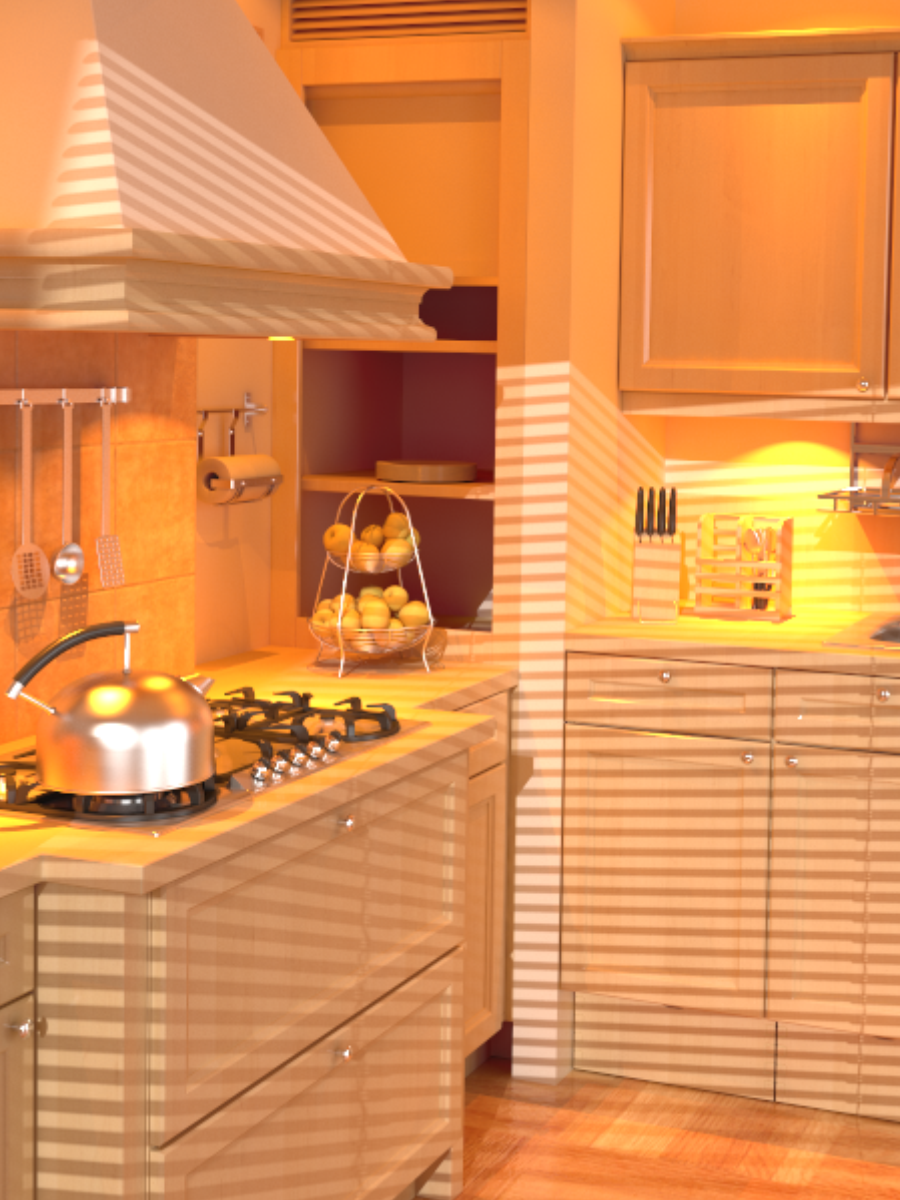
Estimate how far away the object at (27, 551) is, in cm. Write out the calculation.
Edges: (31, 404), (29, 601)
Real size ≈ 31.6 cm
Apparent size = √((31 − 29)² + (601 − 404)²) = 197 px
Focal length ≈ 1780 px
Distance from the camera = focal length × real size ÷ apparent size = 1780 × 31.6 ÷ 197 = 285.5 cm
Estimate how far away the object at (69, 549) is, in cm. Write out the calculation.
Edges: (67, 391), (65, 586)
Real size ≈ 32.4 cm
Apparent size = √((67 − 65)² + (586 − 391)²) = 195 px
Distance from the camera = focal length × real size ÷ apparent size = 1780 × 32.4 ÷ 195 = 295.8 cm
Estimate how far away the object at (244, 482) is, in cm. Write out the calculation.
Edges: (197, 481), (282, 476)
Real size ≈ 17.3 cm
Apparent size = √((282 − 197)² + (481 − 476)²) = 85 px
Distance from the camera = focal length × real size ÷ apparent size = 1780 × 17.3 ÷ 85 = 362.3 cm
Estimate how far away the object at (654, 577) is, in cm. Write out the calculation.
Edges: (659, 534), (656, 620)
Real size ≈ 18.7 cm
Apparent size = √((659 − 656)² + (620 − 534)²) = 86 px
Distance from the camera = focal length × real size ÷ apparent size = 1780 × 18.7 ÷ 86 = 387.0 cm
